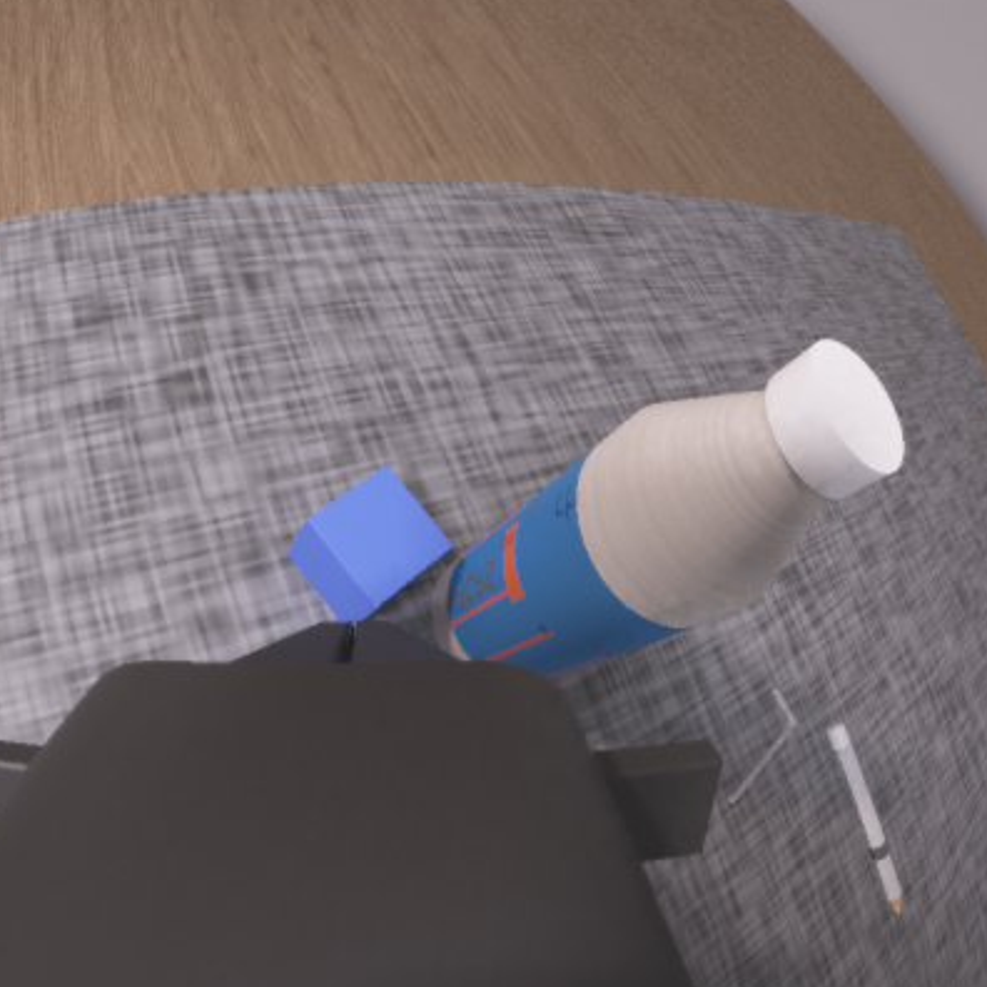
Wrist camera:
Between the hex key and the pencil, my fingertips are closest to the hex key.
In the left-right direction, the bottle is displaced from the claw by 6.6 centimeters right.
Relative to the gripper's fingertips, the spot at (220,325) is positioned 6.3 centimeters left, 6.5 centimeters up and 15.3 centimeters forward.
